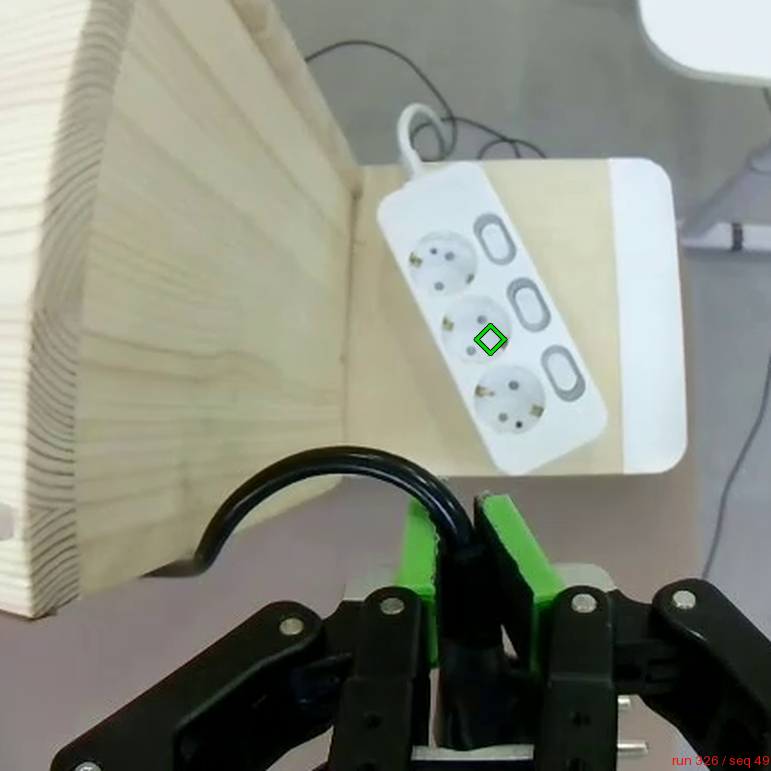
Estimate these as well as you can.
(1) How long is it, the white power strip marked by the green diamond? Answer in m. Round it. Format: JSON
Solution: {"answer_m": 0.17}
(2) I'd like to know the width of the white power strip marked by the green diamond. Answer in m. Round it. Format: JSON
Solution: {"answer_m": 0.07}
